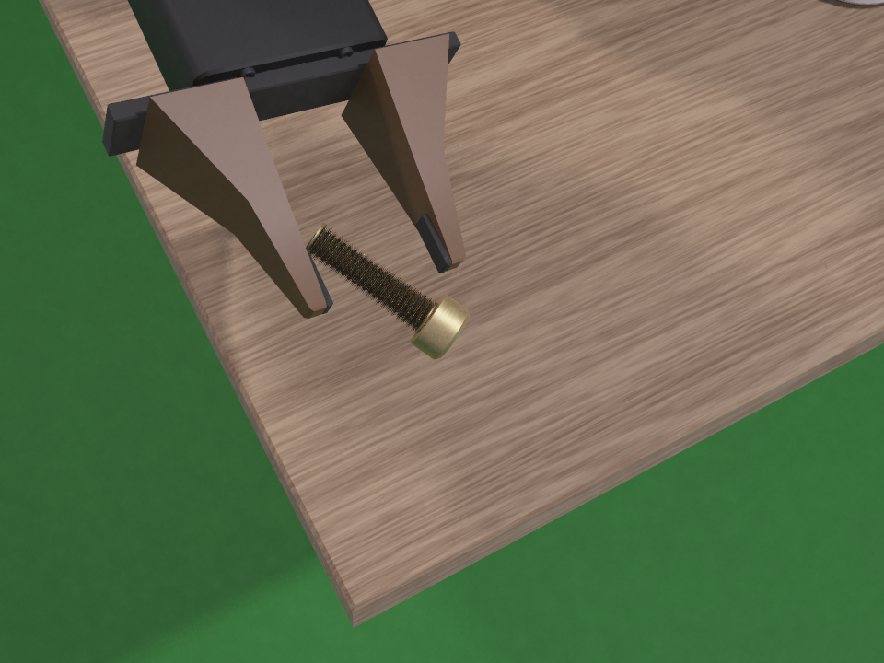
> The point at <824, 145> nearer to the lens than the point at <403, 129>?
No
> Next, the distance between the bolt seen at <413, 307> and the point at <226, 659>.
Approx. 97.3 centimetres
> Compare the point at <452, 250> with the point at <714, 39>: which one is closer to the camera?
The point at <452, 250>
> Please tell me the depth of the bolt seen at <413, 307> as seen from the camera.
Approx. 30.5 centimetres
> What is the depth value of the point at <172, 161>?
Approx. 29.9 centimetres
> distance from camera to the point at <554, 513>?
Approx. 42.8 centimetres
> Does the point at <226, 659> fall at a range of less than 300 centimetres from the camera?
Yes
> What is the distance between the point at <172, 161> and the point at <452, 250>, measured point to point?
Approx. 8.8 centimetres
